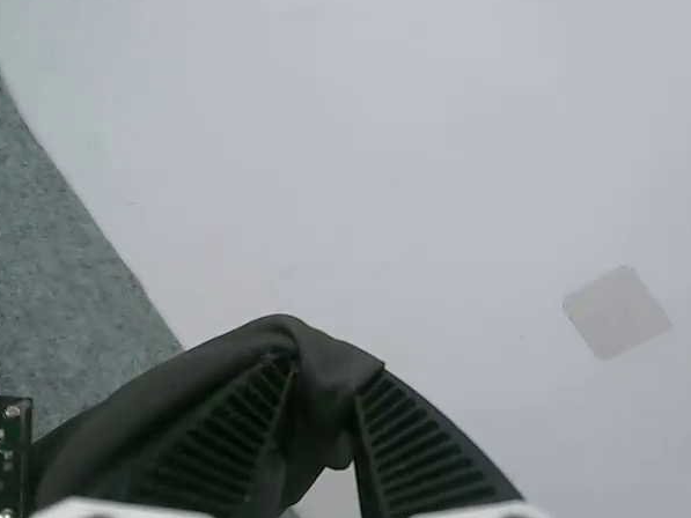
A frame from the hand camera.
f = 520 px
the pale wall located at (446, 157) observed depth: 49cm
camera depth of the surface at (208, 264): 57cm
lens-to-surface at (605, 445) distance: 46cm
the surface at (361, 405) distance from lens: 10cm
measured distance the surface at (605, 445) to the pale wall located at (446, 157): 30cm
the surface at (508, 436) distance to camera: 49cm
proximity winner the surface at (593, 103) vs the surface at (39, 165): The surface at (593, 103)
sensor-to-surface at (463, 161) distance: 49cm
